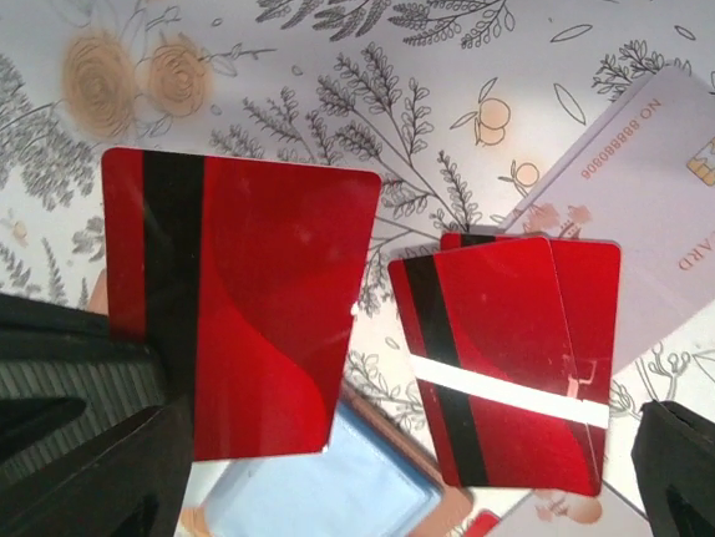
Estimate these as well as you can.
[request] Is the tucked red card at <478, 294> most distant from the right or left edge of the photo? Answer in JSON.
[reply] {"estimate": "left"}
[request] If the pale VIP card at <673, 182> is the target, which direction of camera turn would correct the aim, left or right? Answer in JSON.
[reply] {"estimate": "right"}
[request] If the arms must not cross, with one working from the image's left and the other from its right, which object goes to the left arm, the tucked red card at <478, 294> or the pale VIP card at <673, 182>? Answer in JSON.
[reply] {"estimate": "the tucked red card"}
